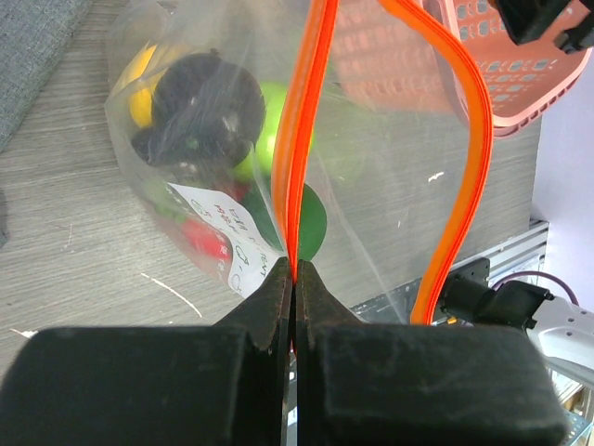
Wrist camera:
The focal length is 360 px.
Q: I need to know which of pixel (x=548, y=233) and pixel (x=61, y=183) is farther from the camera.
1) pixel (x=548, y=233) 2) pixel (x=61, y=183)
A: 1
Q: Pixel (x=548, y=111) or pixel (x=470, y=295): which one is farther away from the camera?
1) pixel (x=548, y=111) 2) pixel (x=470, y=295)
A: 1
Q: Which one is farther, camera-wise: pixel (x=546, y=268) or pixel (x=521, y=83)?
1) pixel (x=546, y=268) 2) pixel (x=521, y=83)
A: 1
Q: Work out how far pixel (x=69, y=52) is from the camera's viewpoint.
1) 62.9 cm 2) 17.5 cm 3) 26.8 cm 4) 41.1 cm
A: 3
